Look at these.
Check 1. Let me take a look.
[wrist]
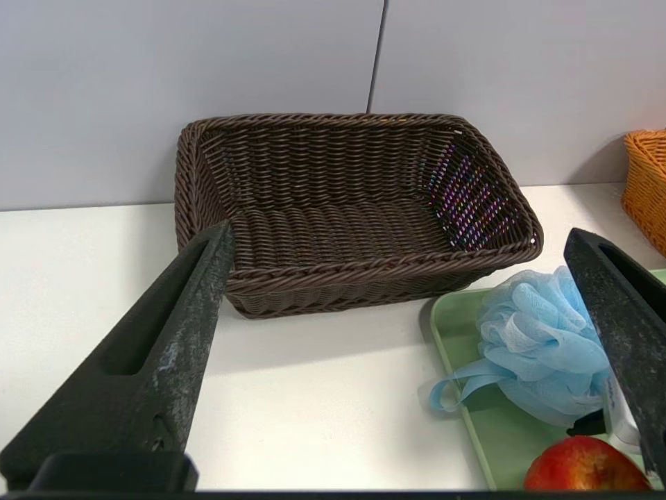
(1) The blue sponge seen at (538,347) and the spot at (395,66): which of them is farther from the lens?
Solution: the spot at (395,66)
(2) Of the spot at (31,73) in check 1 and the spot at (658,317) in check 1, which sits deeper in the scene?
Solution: the spot at (31,73) in check 1
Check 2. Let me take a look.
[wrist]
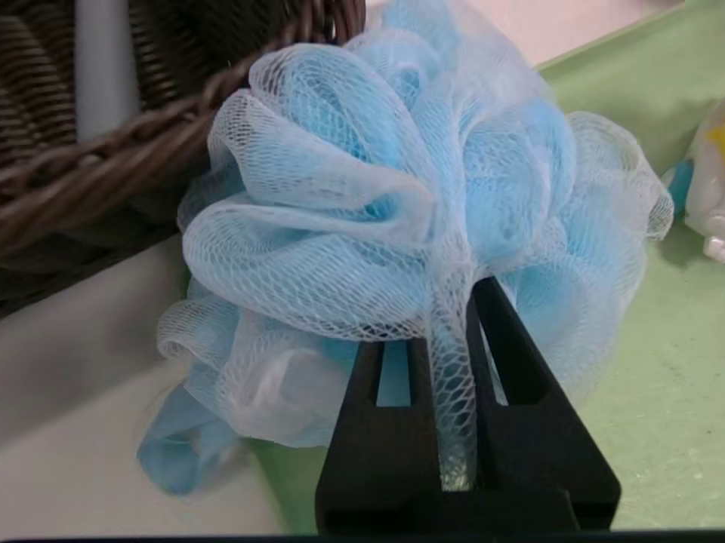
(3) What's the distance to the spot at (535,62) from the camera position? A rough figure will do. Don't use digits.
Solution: twenty-four centimetres
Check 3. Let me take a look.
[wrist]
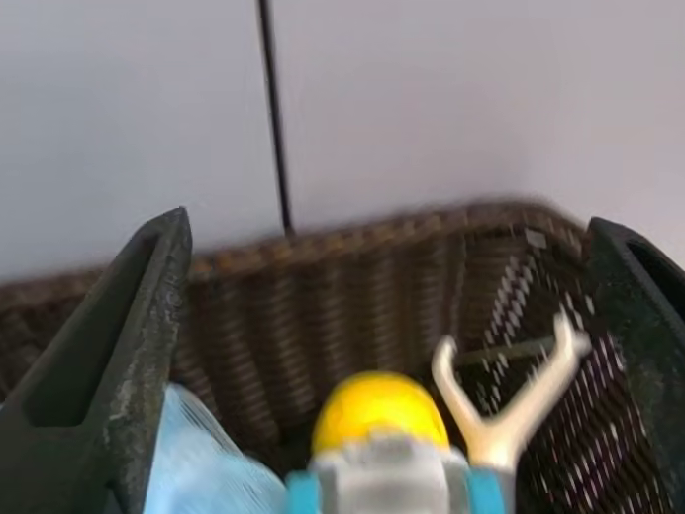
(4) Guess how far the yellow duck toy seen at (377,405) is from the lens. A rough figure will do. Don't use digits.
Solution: twenty-four centimetres
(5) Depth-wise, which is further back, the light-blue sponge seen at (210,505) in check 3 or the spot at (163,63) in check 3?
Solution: the spot at (163,63) in check 3
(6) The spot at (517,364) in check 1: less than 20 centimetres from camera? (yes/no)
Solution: no
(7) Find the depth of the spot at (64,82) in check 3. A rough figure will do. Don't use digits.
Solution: nineteen centimetres
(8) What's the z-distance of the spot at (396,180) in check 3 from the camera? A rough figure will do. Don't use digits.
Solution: twenty-five centimetres
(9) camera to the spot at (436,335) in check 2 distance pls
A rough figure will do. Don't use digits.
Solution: thirteen centimetres
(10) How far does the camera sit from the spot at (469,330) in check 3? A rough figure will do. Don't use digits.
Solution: twenty-nine centimetres
